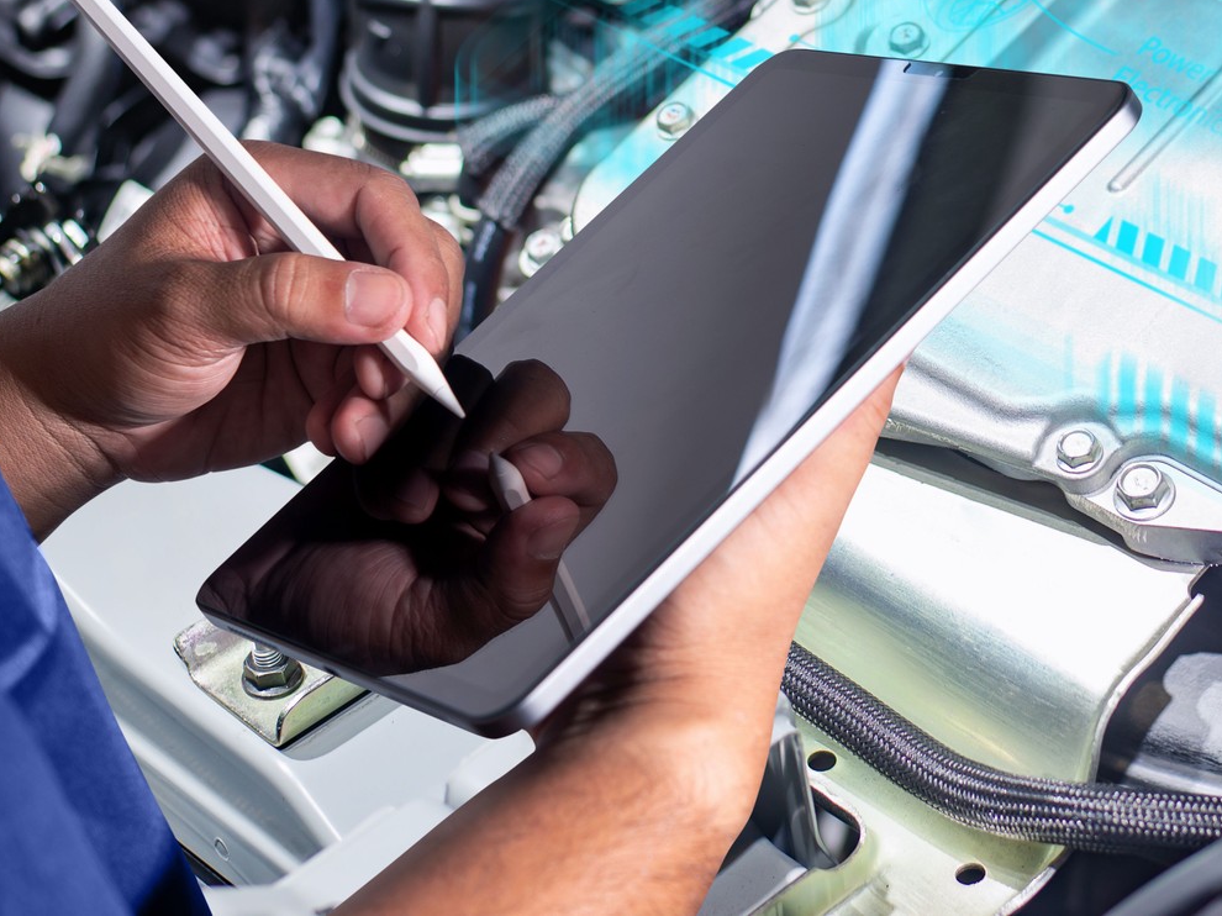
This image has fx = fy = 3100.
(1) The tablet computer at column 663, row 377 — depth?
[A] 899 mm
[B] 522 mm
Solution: A
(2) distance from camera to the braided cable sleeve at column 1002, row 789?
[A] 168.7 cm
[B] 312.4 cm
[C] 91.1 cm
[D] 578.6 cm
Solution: C
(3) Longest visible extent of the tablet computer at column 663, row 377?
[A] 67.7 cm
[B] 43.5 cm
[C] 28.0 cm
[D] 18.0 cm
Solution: C
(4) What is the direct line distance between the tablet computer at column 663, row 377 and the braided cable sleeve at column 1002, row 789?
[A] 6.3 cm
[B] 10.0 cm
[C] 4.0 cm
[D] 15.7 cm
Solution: D
